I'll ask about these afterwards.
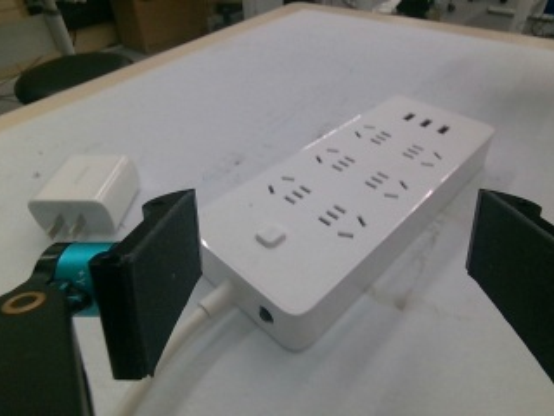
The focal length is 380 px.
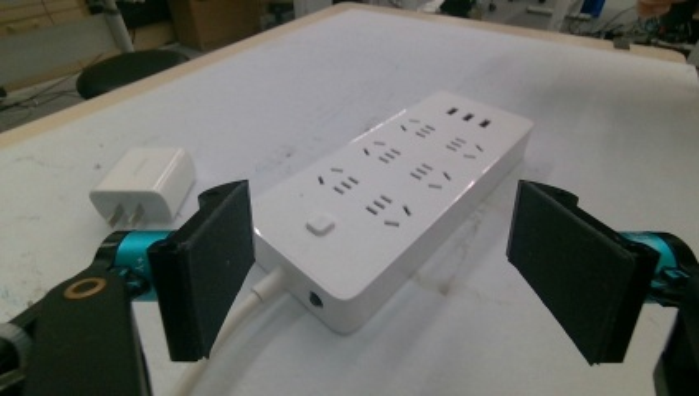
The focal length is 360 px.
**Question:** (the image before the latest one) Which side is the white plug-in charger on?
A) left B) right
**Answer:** A)

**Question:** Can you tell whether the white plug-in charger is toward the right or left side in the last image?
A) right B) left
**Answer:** B)

